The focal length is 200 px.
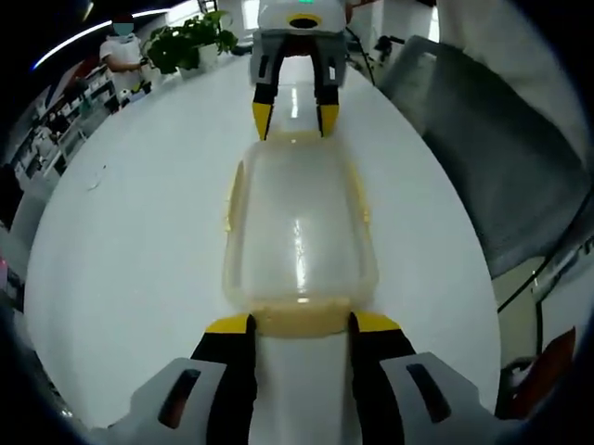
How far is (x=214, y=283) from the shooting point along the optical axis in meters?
0.14

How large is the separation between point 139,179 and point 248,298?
23.8cm

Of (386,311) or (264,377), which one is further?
(386,311)

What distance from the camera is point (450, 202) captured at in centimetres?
17.5

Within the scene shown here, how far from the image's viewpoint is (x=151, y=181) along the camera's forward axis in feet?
0.66

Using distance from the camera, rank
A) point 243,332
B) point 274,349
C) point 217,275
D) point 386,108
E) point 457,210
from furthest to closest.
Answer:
1. point 386,108
2. point 457,210
3. point 217,275
4. point 274,349
5. point 243,332

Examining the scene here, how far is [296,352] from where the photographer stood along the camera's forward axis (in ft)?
0.37

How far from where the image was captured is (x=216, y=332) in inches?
3.10

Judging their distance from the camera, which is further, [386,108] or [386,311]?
[386,108]

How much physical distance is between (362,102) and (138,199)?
0.38 meters

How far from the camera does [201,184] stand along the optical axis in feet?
0.63

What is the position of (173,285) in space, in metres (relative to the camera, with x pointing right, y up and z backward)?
(-0.108, -0.052, -0.134)

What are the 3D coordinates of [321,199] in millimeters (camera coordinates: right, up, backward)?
(18, 21, -176)

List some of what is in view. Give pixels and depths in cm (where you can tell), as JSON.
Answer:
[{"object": "clear plastic food container", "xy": [299, 233]}, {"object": "white table", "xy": [140, 233], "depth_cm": 16.0}]

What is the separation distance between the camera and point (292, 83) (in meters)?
0.34

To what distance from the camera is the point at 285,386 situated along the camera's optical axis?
0.323ft

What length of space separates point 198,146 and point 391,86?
408 millimetres

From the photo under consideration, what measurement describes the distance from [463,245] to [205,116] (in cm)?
41.6
